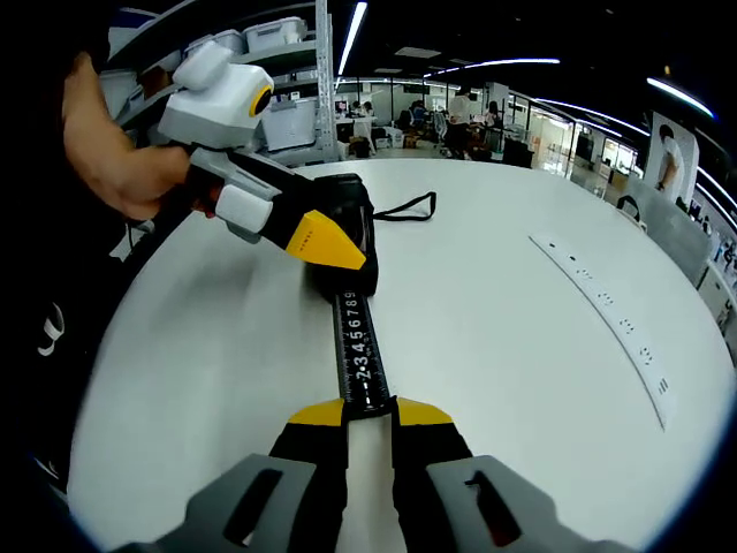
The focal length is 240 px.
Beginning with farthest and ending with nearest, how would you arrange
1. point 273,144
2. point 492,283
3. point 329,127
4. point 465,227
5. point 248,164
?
point 273,144
point 329,127
point 465,227
point 492,283
point 248,164

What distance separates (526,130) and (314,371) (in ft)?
19.324

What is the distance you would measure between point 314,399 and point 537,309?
0.189 m

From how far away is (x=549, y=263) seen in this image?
0.745 feet

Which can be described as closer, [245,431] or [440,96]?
[245,431]

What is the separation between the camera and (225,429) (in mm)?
109

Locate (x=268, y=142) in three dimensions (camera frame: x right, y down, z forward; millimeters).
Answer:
(-550, -752, 1042)

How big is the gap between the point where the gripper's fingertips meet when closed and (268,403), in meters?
0.068

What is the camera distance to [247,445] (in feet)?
0.339

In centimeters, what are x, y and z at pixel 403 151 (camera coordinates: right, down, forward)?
(56.6, -246.6, 401.0)

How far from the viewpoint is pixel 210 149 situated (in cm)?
11.2

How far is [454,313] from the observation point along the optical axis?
0.586ft

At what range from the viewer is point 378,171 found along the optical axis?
0.492m

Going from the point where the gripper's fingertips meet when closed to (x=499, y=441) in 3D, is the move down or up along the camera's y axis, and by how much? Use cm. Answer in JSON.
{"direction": "down", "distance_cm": 2.7}

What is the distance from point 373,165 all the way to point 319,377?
0.525m

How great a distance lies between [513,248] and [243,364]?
0.956 feet

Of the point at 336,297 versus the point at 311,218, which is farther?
the point at 336,297

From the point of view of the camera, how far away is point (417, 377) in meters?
0.140

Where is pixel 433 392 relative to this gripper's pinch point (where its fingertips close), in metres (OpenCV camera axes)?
(0.032, 0.002, 0.006)

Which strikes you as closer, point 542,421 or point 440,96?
point 542,421

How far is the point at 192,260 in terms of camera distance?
25.1 cm

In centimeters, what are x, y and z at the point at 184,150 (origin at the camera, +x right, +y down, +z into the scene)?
(-12.1, -8.6, 10.3)

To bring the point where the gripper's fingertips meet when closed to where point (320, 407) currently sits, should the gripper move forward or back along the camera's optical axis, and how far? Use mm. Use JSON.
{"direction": "back", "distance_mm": 33}

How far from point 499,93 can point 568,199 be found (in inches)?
225.38

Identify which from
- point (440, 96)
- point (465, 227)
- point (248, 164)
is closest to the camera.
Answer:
point (248, 164)

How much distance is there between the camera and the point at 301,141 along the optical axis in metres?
1.069

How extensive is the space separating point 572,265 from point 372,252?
0.248 m
